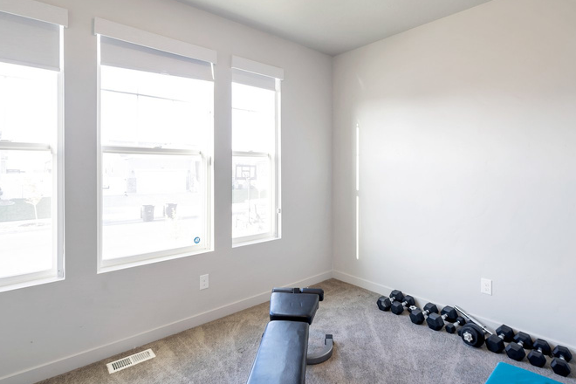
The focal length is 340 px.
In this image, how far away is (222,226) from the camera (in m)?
3.19

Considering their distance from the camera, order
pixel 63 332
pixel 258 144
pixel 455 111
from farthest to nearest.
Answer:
pixel 258 144
pixel 455 111
pixel 63 332

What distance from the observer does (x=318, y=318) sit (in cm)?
312

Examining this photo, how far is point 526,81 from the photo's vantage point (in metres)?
2.46

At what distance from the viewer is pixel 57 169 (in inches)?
93.9

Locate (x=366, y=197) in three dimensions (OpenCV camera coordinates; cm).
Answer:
(90, 5, 377)

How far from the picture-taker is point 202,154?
3082mm

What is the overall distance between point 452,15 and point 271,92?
6.11ft

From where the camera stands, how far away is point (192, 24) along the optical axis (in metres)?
2.89

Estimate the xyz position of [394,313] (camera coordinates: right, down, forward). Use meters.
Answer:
(1.02, 1.13, 3.21)

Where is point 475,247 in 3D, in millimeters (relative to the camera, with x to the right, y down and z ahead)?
(1634, 472, 2861)

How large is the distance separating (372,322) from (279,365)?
1.62m

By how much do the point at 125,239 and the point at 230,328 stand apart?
114cm

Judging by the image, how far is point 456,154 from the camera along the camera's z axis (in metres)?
2.95

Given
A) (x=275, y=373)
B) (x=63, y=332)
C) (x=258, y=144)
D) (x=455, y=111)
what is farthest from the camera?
(x=258, y=144)

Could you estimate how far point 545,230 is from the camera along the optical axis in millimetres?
2452

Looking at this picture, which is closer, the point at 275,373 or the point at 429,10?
the point at 275,373

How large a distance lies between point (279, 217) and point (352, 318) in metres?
1.22

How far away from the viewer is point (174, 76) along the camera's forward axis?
286 cm

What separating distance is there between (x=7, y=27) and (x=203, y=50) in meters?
1.29

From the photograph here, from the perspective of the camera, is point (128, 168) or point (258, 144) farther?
point (258, 144)

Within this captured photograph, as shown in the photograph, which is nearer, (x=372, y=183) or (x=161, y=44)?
(x=161, y=44)

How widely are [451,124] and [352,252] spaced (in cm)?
183
